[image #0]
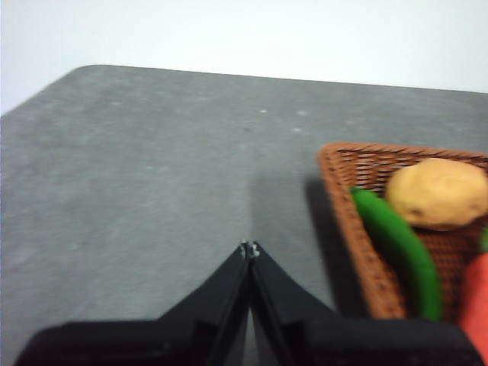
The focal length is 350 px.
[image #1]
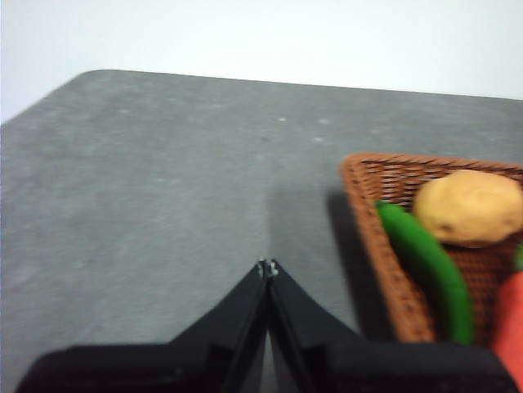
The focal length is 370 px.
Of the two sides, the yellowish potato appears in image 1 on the right.
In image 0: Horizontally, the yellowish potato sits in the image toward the right.
